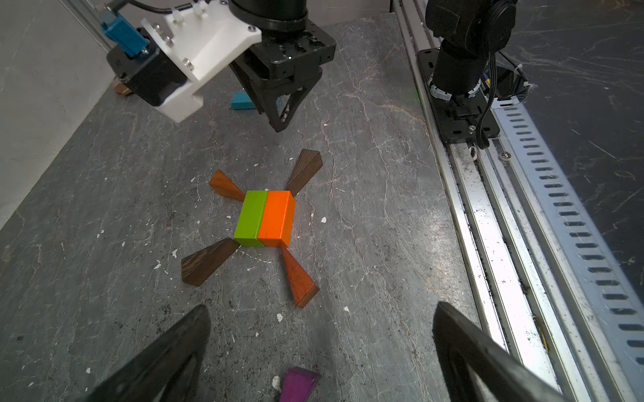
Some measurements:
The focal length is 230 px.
[request] Not the pixel distance, the real one: how far is pixel (579, 121) from pixel (199, 351)? A rough figure will do.
[reply] 45 centimetres.
[request] Estimate, in the real 3D scene, the distance from the purple wedge at (297, 384) to the rail at (505, 243). A rough figure will do.
[reply] 25 centimetres.
[request] depth of pixel (509, 44)
A rough figure will do.
[reply] 38 centimetres.
[request] Would you say the rail at (505, 243) is behind pixel (579, 121), depth-wise, from the camera's view? Reply YES or NO.
[reply] NO.
[request] distance camera the purple wedge at (297, 384)
A rough figure will do.
[reply] 19 centimetres.
[request] Identify whichever of pixel (543, 39) and pixel (148, 339) lies farther from the camera.
[reply] Pixel (543, 39).
[request] Judging from the image, how far is pixel (509, 44) from pixel (195, 165)? A rough figure will do.
[reply] 56 centimetres.
[request] Pixel (280, 248) is it farther from camera than pixel (199, 351)? Reply YES or NO.
[reply] YES.
